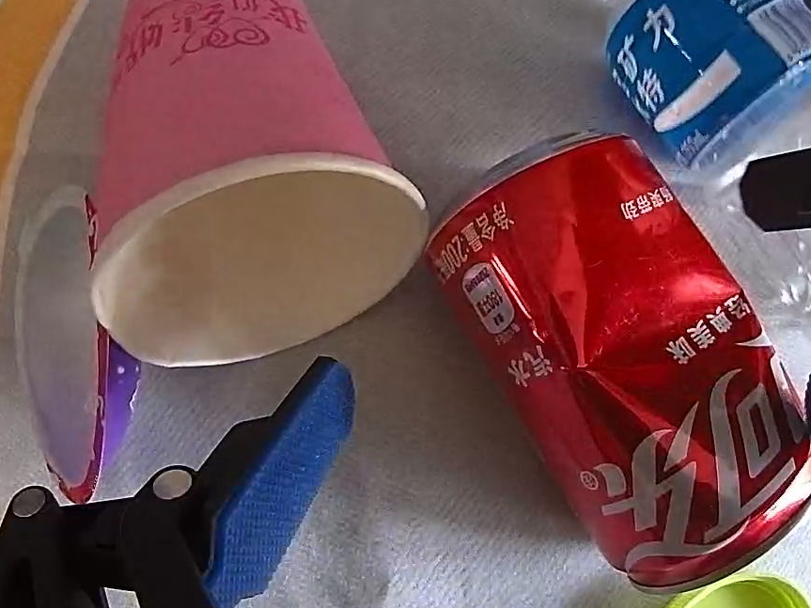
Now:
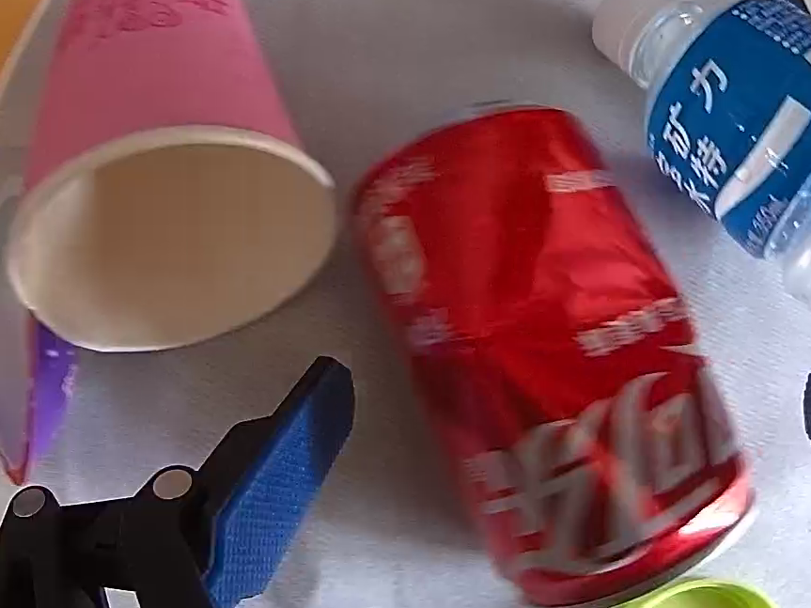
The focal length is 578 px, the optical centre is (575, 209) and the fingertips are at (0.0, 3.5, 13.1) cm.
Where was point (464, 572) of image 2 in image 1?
[535, 570]
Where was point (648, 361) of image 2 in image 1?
[726, 359]
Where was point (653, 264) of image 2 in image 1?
[719, 269]
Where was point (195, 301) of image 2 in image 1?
[274, 316]
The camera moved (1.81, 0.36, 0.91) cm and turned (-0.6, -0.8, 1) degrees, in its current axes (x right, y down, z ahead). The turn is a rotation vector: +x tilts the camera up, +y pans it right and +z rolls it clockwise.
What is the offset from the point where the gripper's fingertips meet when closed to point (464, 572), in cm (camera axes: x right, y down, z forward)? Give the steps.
Match in image 1: (535, 570)
Lens distortion: too large to triangulate
Estimated depth ≈ 11.6 cm
Right of the camera ≈ -2.6 cm
Down from the camera ≈ 8.6 cm
Offset = (right, down, depth) - fingertips = (-2.6, 8.6, 11.6) - (0.0, 3.5, 13.1) = (-2.6, 5.1, -1.5) cm
Would closing now pinch that exact spot? no
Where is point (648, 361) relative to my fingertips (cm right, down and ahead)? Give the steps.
Match in image 1: (726, 359)
Lens distortion: small
Corrected for the turn = (726, 359) rotated by (0.6, 0.8, -1) degrees = (737, 350)
Disparity in x = 737 - 648 = 89 px
Pixels from centre = 737 - 575 = 162 px
Depth = (focal length * move right - pixels from centre * move ahead) / disparity = (578 * 1.81 - 162 * 0.91) / 89 = (1046.18 - 147.42) / 89 = 898.76 / 89 = 10.1 cm
Right of the camera = (x - centre x) * depth / focal length = (648 - 575) * 10.1 / 578 = 1.3 cm
Down from the camera = (y - centre y) * depth / focal length = (361 - 209) * 10.1 / 578 = 2.7 cm
Offset = (right, down, depth) - fingertips = (1.3, 2.7, 10.1) - (0.0, 3.5, 13.1) = (1.3, -0.8, -3.0) cm
Would closing now pinch that exact spot? maybe
